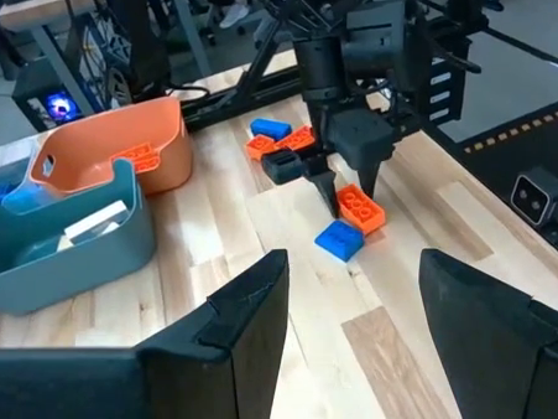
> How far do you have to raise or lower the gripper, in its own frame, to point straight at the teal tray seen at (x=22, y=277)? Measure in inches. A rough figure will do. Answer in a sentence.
The up/down move of the end effector in its own frame that lines it up with the teal tray seen at (x=22, y=277) is 6 in down.
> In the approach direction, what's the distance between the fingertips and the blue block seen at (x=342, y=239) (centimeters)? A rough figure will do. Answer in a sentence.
Looking down the gripper's axis, the fingertips are behind the blue block seen at (x=342, y=239) by 31 cm.
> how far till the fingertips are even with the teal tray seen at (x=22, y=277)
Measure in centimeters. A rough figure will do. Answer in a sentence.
The teal tray seen at (x=22, y=277) lies ahead of the gripper tips, along the gripper axis, by 26 cm.
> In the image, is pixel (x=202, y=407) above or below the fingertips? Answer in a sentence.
In the image, pixel (x=202, y=407) is below the fingertips.
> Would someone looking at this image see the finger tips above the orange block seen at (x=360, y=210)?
No.
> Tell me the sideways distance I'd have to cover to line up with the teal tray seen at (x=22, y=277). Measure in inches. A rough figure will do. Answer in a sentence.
Seen from the wrist camera, the teal tray seen at (x=22, y=277) is offset from the fingertips by 12 in left.
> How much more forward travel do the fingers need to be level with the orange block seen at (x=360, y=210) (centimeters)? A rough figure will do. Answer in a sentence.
Only counting the approach direction, the orange block seen at (x=360, y=210) is forward of the fingertip plane by 34 cm.
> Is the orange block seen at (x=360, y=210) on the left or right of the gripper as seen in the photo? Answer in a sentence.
To reach the orange block seen at (x=360, y=210), the hand has to go right.
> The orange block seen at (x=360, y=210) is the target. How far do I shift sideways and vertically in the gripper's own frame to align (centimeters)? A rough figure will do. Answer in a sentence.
The sideways and vertical offset from the gripper's axis to the orange block seen at (x=360, y=210) is 4 cm right and 12 cm down.
